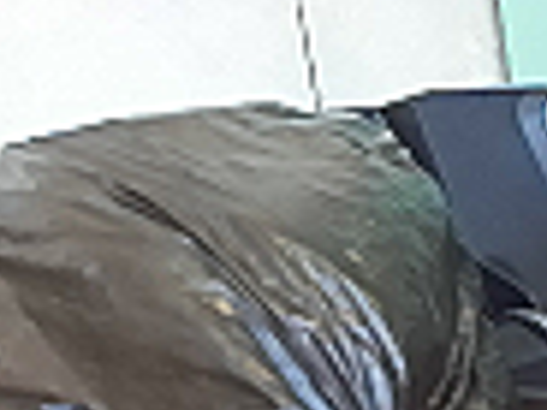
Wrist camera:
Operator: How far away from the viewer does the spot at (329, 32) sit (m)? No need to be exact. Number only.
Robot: 0.95
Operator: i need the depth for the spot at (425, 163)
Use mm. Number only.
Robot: 549
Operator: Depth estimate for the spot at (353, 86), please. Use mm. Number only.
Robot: 941
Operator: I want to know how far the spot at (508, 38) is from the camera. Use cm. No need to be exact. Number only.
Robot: 109
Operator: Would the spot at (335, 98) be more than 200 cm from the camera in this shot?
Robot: no
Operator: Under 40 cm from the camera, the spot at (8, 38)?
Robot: no
